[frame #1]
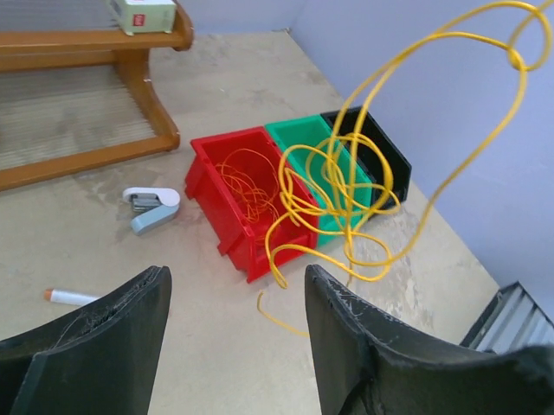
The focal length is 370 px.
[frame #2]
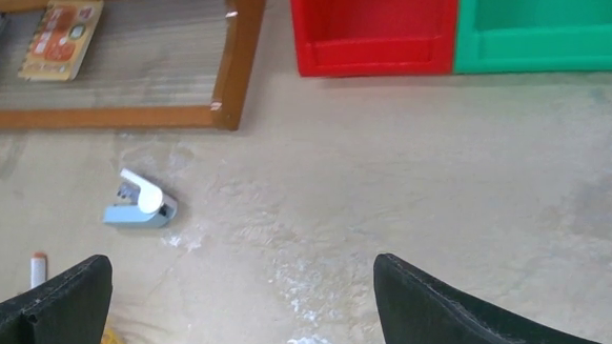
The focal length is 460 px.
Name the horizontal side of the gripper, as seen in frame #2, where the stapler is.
left
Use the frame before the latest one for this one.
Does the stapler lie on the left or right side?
left
